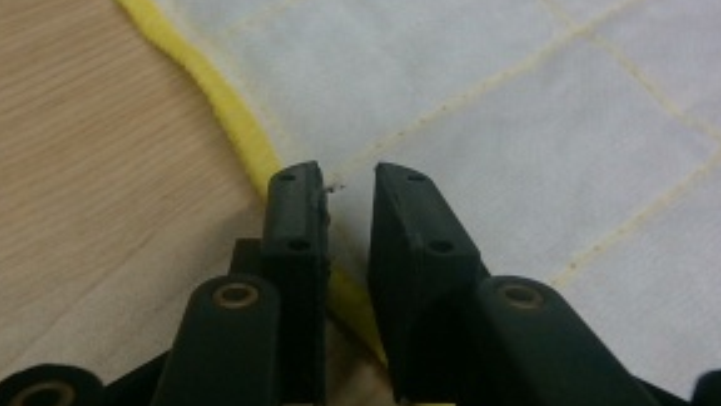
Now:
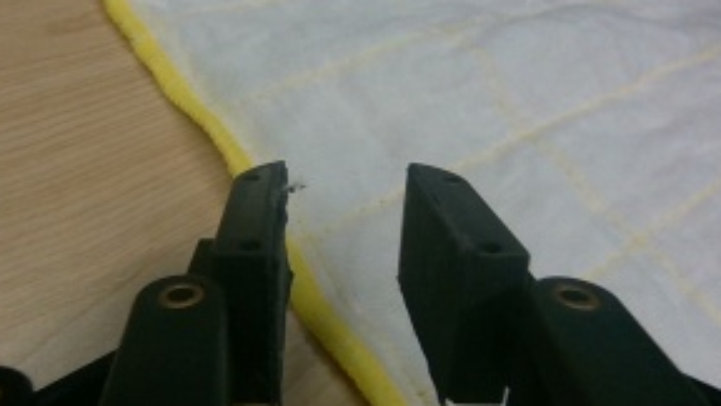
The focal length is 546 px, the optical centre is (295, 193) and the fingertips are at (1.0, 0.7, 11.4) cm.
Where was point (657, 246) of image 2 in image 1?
out of view
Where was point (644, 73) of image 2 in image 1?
out of view
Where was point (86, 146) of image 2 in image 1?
[81, 99]
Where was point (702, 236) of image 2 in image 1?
out of view
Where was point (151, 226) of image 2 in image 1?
[162, 183]
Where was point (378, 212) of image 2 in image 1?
[397, 147]
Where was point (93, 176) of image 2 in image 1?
[93, 132]
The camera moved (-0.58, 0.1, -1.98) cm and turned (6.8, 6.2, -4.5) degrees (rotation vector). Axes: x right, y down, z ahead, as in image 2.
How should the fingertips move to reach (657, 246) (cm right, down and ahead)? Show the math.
In image 1: out of view, so can't triangulate
Estimated depth ≈ 15.6 cm
Right of the camera = (x - centre x) · depth / focal length = (657 - 295) · 15.6 / 546 = 10.3 cm
Down from the camera = (y - centre y) · depth / focal length = (246 - 193) · 15.6 / 546 = 1.5 cm
From the fingertips = (right, down, depth) - fingertips = (10.3, 1.5, 15.6) - (1.0, 0.7, 11.4) = (9.3, 0.8, 4.2) cm
Between the fingers? no
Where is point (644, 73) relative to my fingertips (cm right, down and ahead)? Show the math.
In image 1: out of view, so can't triangulate
Estimated depth ≈ 20.4 cm
Right of the camera ≈ 13.2 cm
Down from the camera ≈ -4.5 cm
From the fingertips = (right, down, depth) - fingertips = (13.2, -4.5, 20.4) - (1.0, 0.7, 11.4) = (12.2, -5.2, 9.0) cm
Between the fingers? no
